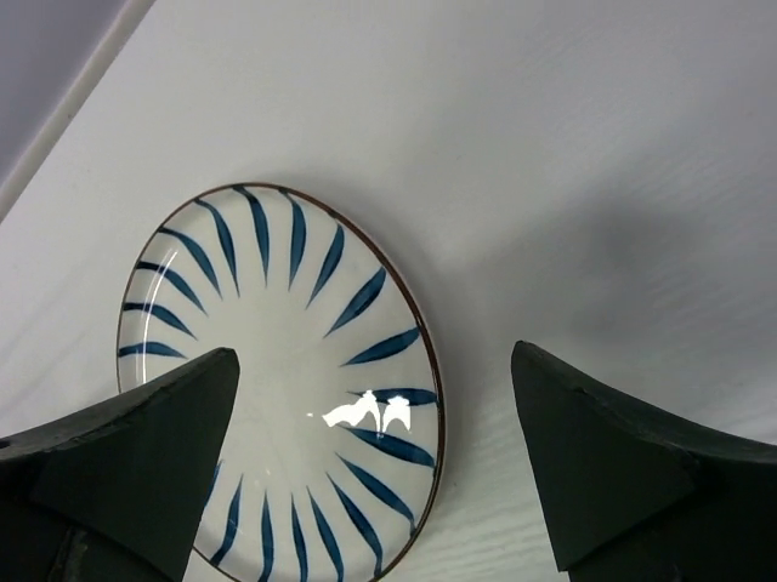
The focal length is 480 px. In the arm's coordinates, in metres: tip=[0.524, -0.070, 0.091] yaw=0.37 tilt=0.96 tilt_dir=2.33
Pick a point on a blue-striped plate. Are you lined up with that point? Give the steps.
Blue-striped plate: pixel (255, 269)
Spot straight below the gripper: (429, 342)
Offset right in the picture ≈ -0.084 m
Offset up in the picture ≈ 0.030 m
Picture right, in the arm's axes = (cos(yaw), sin(yaw)) = (cos(0.37), sin(0.37)) = (0.932, 0.362)
Picture up, in the arm's axes = (-sin(yaw), cos(yaw)) = (-0.362, 0.932)
Move = offset right × picture right + offset up × picture up = -0.084 × (0.932, 0.362) + 0.030 × (-0.362, 0.932) = (-0.089, -0.002) m
New position = tip + move = (0.524, -0.070) + (-0.089, -0.002) = (0.435, -0.072) m
Distance to move = √((-0.089)² + (-0.002)²) = 0.089 m
Lined up (within 0.02 m)? 0.089 ≥ 0.02, so no
